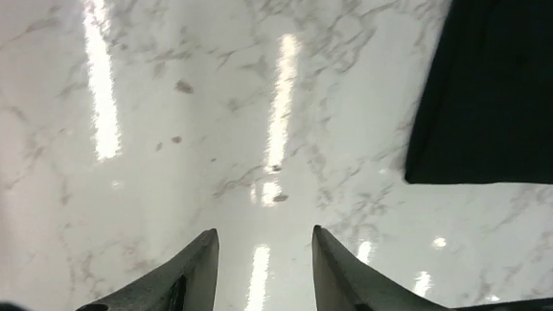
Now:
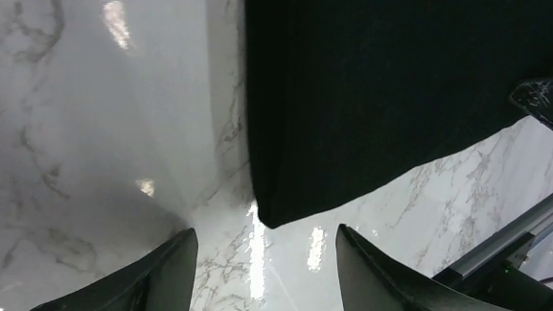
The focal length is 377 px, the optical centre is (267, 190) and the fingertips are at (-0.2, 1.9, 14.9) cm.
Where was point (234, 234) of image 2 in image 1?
[386, 185]
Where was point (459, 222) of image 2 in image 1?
out of view
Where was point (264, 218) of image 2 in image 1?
[407, 179]
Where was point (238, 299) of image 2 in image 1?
[373, 230]
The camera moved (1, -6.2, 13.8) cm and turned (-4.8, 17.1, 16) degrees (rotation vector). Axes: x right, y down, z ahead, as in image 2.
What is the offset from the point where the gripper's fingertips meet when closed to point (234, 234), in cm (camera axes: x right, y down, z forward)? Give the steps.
Match in image 1: (386, 185)
Lens distortion: small
With the camera's turn undone = (386, 185) rotated by (4.8, -17.1, -16) degrees = (261, 138)
Disparity in y = 138 − 234 = -96 px
Pixels from centre = 138 − 190 = -52 px
Depth = (focal length × move down − pixels from centre × move ahead) / disparity = (377 × (-6.2) − (-52) × 13.8) / (-96) = (-2337.4 − (-717.6)) / (-96) = -1619.8 / (-96) = 16.9 cm
Right of the camera = (x − centre x) × depth / focal length = (234 − 267) × 16.9 / 377 = -1.5 cm
Down from the camera = (y − centre y) × depth / focal length = (234 − 190) × 16.9 / 377 = 2.0 cm
Offset = (right, down, depth) − fingertips = (-1.5, 2.0, 16.9) − (-0.2, 1.9, 14.9) = (-1.3, 0.1, 2.0) cm
Between the fingers? maybe
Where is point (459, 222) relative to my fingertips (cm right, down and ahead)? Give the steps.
Match in image 1: out of view, so can't triangulate
Depth ≈ 33.2 cm
Right of the camera = (x − centre x) × depth / focal length = (459 − 267) × 33.2 / 377 = 16.9 cm
Down from the camera = (y − centre y) × depth / focal length = (222 − 190) × 33.2 / 377 = 2.8 cm
Offset = (right, down, depth) − fingertips = (16.9, 2.8, 33.2) − (-0.2, 1.9, 14.9) = (17.1, 0.9, 18.3) cm
Between the fingers? no
